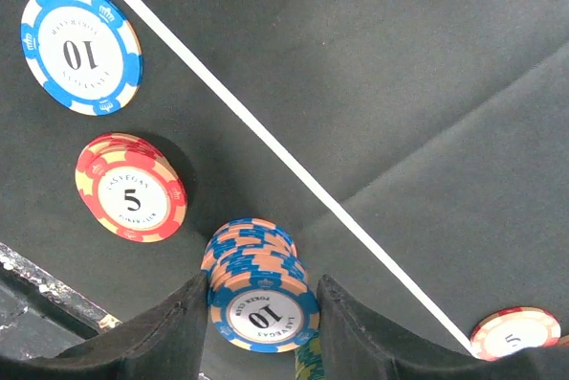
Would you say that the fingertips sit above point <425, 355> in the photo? Yes.
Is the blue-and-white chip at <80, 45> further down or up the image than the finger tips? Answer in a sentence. In the image, the blue-and-white chip at <80, 45> appears further up.
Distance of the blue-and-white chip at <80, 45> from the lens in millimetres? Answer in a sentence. The range from the camera to the blue-and-white chip at <80, 45> is 123 mm.
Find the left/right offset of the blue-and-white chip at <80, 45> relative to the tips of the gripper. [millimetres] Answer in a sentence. The off-center distance of the blue-and-white chip at <80, 45> from the gripper centerline is 60 mm left.
